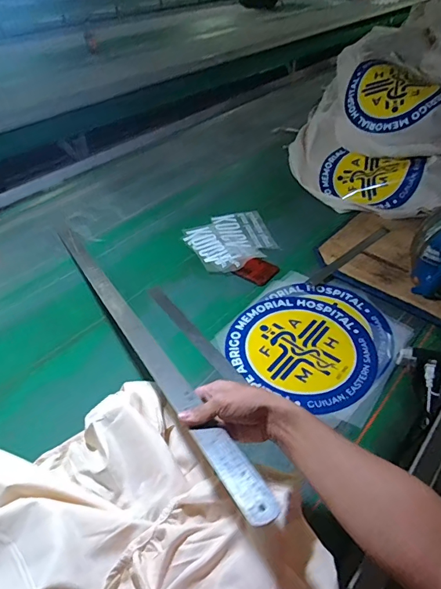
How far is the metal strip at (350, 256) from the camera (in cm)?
104.4
